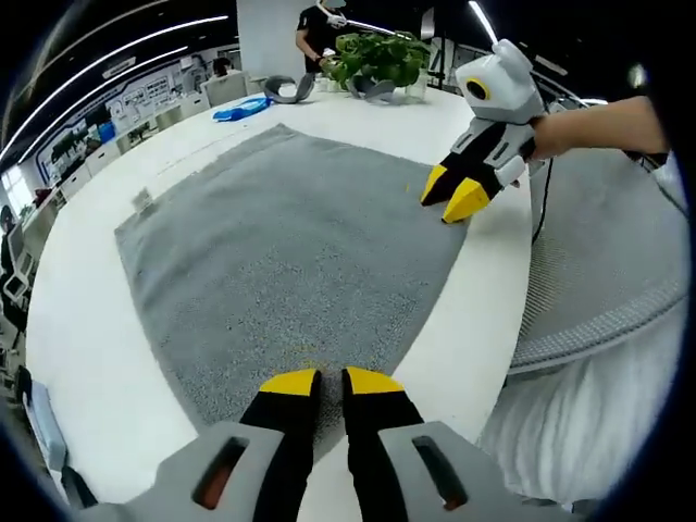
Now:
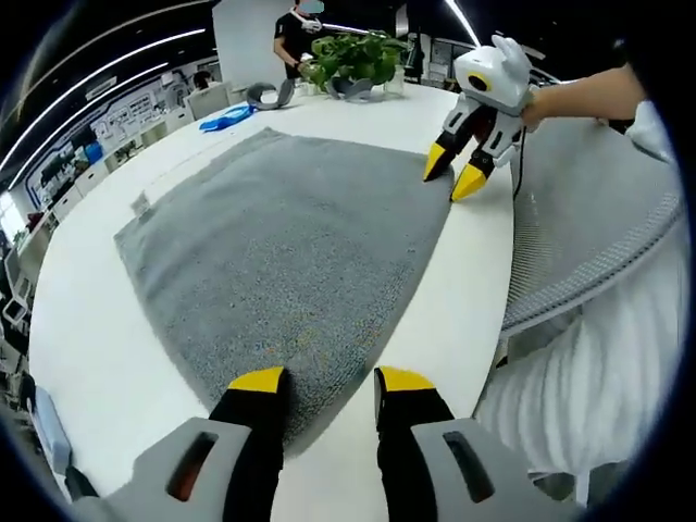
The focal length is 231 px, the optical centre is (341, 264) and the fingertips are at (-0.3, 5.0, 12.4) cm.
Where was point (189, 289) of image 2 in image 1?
[186, 303]
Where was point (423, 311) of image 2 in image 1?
[428, 350]
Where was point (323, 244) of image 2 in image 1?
[330, 267]
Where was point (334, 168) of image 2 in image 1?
[345, 176]
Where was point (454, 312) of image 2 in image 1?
[460, 353]
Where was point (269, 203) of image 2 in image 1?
[274, 212]
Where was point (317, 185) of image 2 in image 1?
[326, 195]
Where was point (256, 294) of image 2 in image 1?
[254, 317]
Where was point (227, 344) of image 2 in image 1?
[222, 369]
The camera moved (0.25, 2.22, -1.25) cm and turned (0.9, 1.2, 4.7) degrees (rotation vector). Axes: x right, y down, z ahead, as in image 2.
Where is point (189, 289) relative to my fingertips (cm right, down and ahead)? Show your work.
In image 1: (186, 303)
Lens distortion: too large to triangulate
Depth by eye ≈ 16.1 cm
Right of the camera ≈ -12.5 cm
Down from the camera ≈ 2.1 cm
From the fingertips = (right, down, depth) - fingertips = (-12.5, 2.1, 16.1) - (-0.3, 5.0, 12.4) = (-12.2, -2.9, 3.7) cm
Is that point where the fingertips would close? no
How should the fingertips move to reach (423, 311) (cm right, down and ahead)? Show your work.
In image 1: (428, 350)
Lens distortion: too large to triangulate
Depth by eye ≈ 14.7 cm
Right of the camera ≈ 5.6 cm
Down from the camera ≈ 3.2 cm
From the fingertips = (right, down, depth) - fingertips = (5.6, 3.2, 14.7) - (-0.3, 5.0, 12.4) = (5.9, -1.8, 2.3) cm
Is that point where the fingertips would close? no
